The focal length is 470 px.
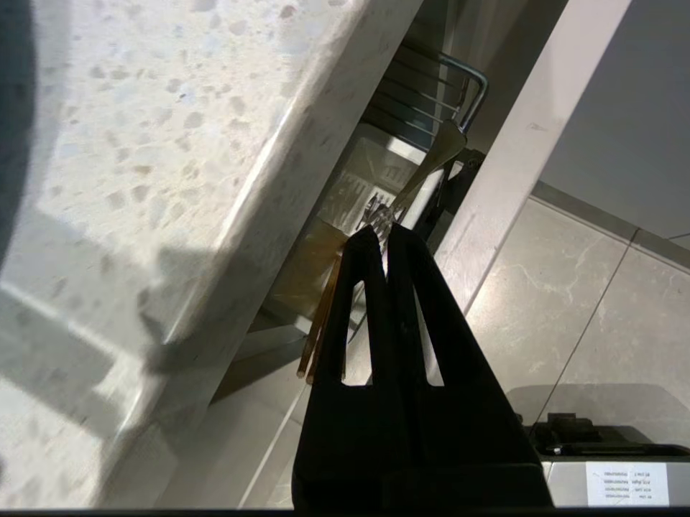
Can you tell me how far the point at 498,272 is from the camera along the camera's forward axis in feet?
2.993

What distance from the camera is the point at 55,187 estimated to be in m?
0.116

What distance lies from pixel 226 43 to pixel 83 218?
0.185 feet

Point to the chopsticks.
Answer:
(320, 323)

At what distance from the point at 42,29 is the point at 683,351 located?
1.042m

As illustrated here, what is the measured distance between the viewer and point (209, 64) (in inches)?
4.56

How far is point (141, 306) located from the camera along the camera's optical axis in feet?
0.397

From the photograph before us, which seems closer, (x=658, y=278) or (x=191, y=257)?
(x=191, y=257)

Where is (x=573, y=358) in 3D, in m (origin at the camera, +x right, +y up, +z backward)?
(0.436, -0.192, -0.886)

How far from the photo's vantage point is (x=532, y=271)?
2.972ft

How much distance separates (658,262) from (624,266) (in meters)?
0.064

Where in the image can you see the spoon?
[435, 159]

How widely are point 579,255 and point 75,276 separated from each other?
93.0cm

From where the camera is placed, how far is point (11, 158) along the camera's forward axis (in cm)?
11.7

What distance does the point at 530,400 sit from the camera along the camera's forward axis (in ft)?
2.959

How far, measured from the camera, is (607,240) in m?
0.879

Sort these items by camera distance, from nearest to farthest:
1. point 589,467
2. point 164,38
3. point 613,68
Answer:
point 164,38
point 613,68
point 589,467

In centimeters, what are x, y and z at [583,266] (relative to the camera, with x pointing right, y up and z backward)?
(45.4, -1.6, -88.7)

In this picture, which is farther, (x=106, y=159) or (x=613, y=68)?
(x=613, y=68)
